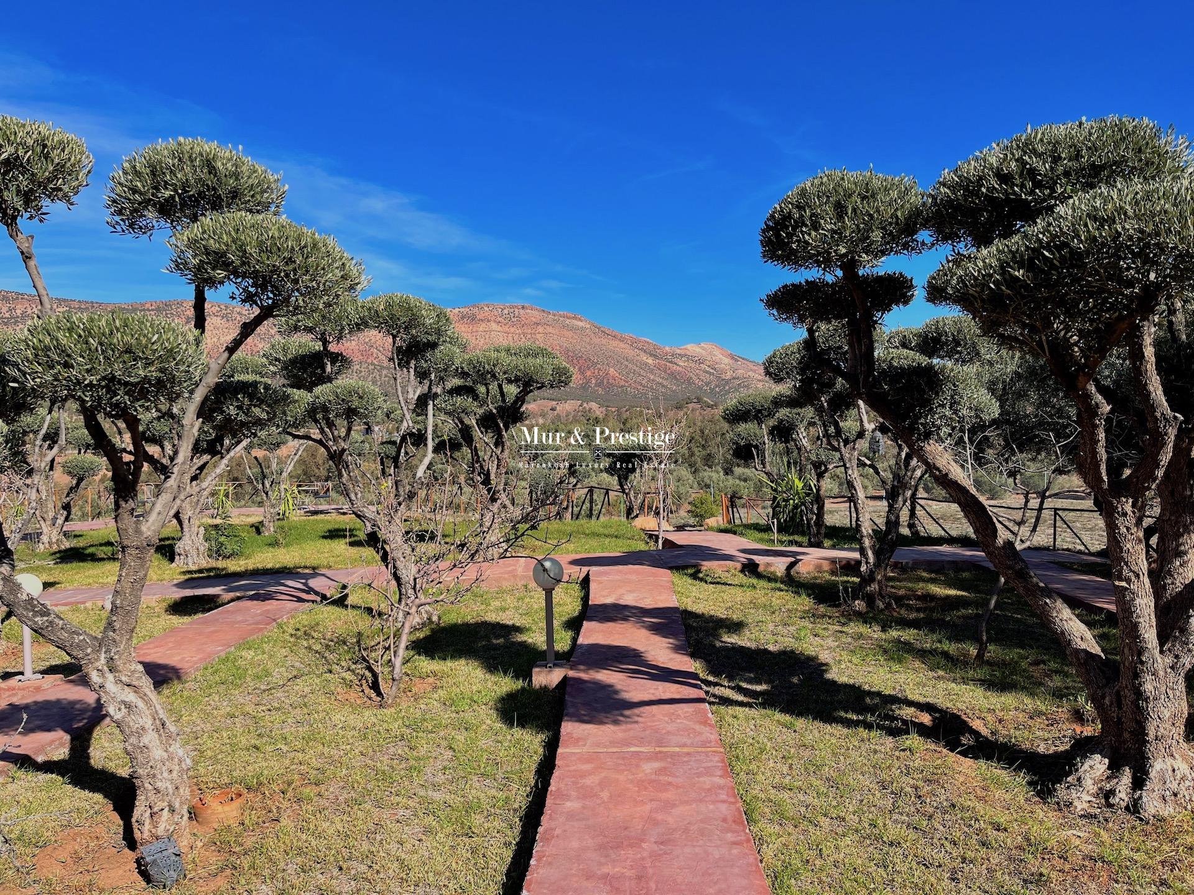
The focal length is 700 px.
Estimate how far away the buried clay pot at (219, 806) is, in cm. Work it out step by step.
Endpoints: (192, 808), (246, 797)
True size ≈ 31.4 cm
Apparent size = √((246 - 192)² + (808 - 797)²) = 55 px
Depth = focal length · true size / apparent size = 700 · 31.4 / 55 = 399.6 cm
